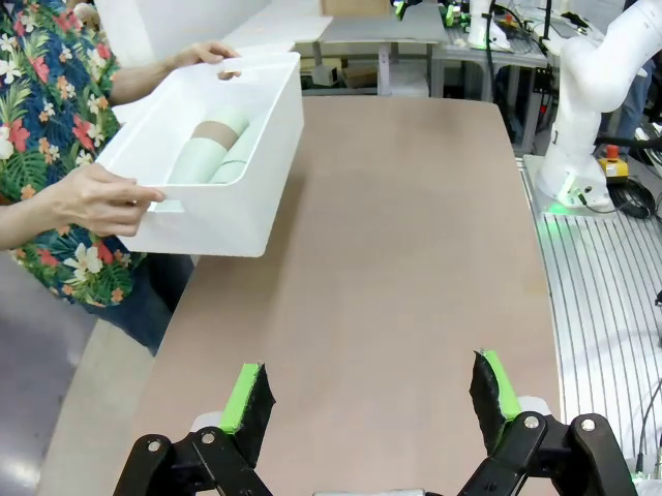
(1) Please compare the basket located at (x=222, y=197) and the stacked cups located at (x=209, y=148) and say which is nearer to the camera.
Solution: The basket is closest.
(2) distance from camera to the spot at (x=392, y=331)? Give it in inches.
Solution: Roughly 20.9 inches.
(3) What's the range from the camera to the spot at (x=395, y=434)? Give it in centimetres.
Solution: 43.3 centimetres or so.
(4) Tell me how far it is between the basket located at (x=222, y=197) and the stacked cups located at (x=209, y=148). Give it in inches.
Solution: approx 7.0 inches
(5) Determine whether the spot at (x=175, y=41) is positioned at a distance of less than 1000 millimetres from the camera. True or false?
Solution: False
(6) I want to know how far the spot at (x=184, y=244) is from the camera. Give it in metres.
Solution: Roughly 0.482 metres from the viewpoint.
